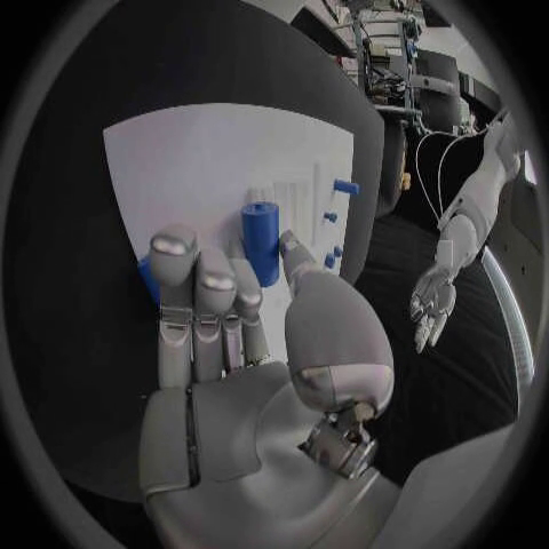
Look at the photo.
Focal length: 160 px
Input: What margin of depth does the point at <370, 134> have over the blue cylinder at <262, 241>?
a: 560 mm
b: 193 mm
c: 329 mm
Output: b
Input: The point at <233, 151> is how far from the camera?
a: 66 mm
b: 330 mm
c: 193 mm
d: 113 mm
Output: d
Input: From where this photo was taken, how far away is the point at <277, 149>?
a: 84 mm
b: 141 mm
c: 236 mm
d: 50 mm
Output: b
Input: Guess how far the point at <384, 278> is from the lens.
a: 1971 mm
b: 5960 mm
c: 1134 mm
d: 3428 mm
Output: c
